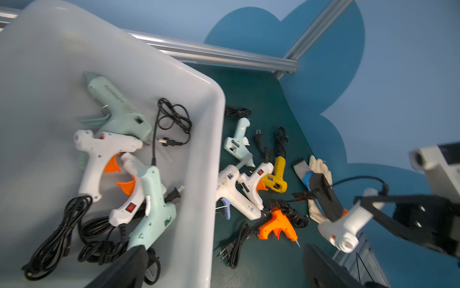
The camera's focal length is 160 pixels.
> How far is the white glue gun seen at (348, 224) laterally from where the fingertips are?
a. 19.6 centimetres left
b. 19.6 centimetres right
b
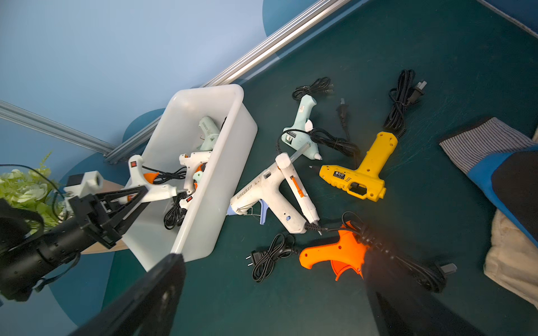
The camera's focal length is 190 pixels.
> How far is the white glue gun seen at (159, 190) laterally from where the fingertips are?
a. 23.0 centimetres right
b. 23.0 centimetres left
b
